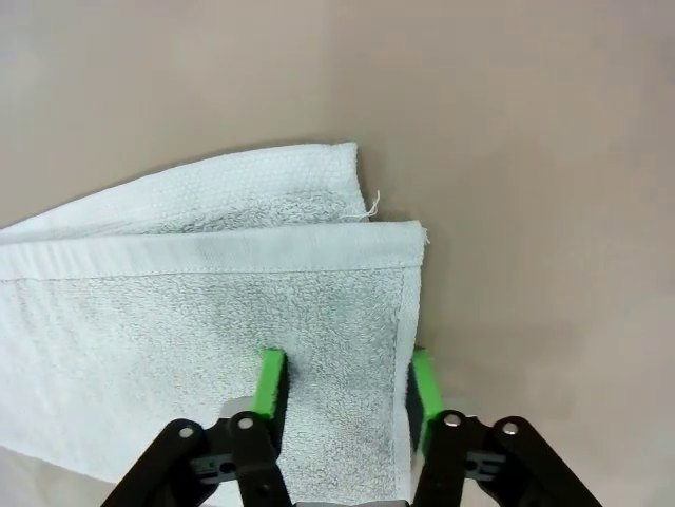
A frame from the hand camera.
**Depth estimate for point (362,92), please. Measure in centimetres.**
about 11.4 cm

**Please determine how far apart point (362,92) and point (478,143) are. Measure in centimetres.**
about 4.1 cm

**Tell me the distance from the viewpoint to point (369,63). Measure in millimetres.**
about 111 mm

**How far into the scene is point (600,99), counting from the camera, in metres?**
about 0.105 m

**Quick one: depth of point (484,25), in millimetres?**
about 101 mm

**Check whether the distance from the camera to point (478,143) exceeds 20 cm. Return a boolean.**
false

